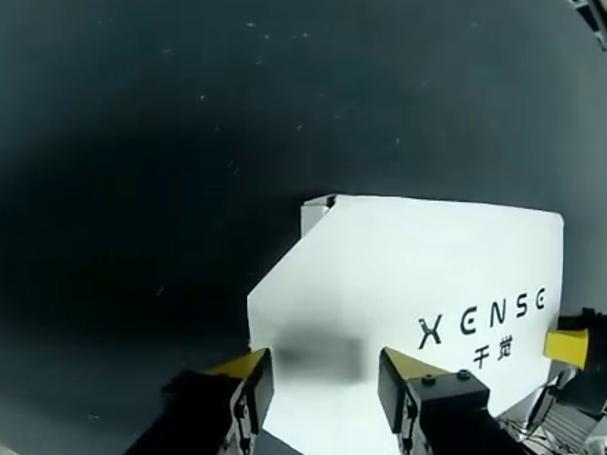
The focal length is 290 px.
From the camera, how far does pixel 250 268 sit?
15.0 centimetres

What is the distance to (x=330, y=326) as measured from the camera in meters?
0.123

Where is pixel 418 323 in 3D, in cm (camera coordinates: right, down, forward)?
(5.7, 4.8, 13.1)

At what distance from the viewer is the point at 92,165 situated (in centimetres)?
12.7

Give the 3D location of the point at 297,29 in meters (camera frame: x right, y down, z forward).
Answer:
(-0.006, -0.122, 0.147)

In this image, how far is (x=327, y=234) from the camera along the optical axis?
0.407 ft

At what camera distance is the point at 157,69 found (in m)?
0.131

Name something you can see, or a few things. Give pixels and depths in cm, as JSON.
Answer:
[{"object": "box", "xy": [425, 270], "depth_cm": 13.2}]

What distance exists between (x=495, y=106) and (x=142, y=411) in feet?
1.126

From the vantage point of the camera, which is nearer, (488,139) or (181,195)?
(181,195)

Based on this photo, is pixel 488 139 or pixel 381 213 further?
pixel 488 139

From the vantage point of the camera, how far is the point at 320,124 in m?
0.154

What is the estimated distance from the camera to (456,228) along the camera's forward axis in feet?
0.448

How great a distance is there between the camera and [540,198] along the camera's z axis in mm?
203

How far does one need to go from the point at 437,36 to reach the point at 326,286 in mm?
202

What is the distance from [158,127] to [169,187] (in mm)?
34

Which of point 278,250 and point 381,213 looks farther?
point 278,250

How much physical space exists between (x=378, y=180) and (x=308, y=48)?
0.091m
